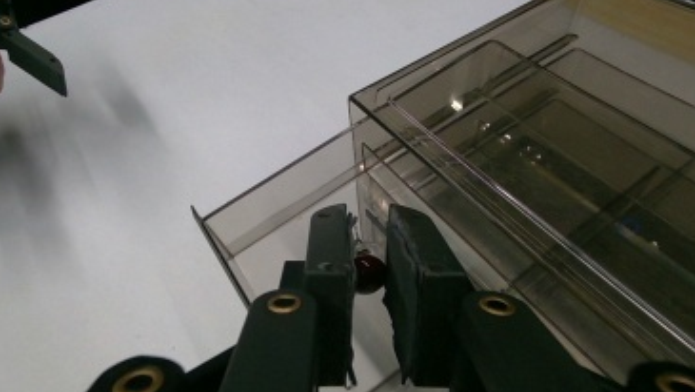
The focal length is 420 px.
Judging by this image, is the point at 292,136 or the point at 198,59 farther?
the point at 198,59

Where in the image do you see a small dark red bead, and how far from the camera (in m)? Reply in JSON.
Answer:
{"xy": [368, 273], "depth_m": 0.095}

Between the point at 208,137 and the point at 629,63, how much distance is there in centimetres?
24.9

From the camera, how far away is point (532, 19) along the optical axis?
17.8 cm

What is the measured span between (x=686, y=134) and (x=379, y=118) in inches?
5.75

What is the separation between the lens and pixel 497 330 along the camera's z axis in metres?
0.064

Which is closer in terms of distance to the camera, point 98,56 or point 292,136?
point 292,136

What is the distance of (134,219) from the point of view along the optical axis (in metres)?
0.258

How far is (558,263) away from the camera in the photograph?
0.109 meters

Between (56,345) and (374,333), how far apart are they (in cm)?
17.3

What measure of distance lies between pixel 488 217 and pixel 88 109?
1.103ft

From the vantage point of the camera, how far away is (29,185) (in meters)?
0.285

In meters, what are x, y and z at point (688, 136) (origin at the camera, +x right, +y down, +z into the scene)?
(0.149, -0.026, 0.189)

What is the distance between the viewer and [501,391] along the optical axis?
0.180 ft

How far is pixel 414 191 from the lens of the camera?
0.137 meters

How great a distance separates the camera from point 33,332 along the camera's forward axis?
0.219 meters

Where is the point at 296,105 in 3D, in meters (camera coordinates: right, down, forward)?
(-0.038, -0.066, 0.304)

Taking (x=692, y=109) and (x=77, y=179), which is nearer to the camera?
(x=692, y=109)
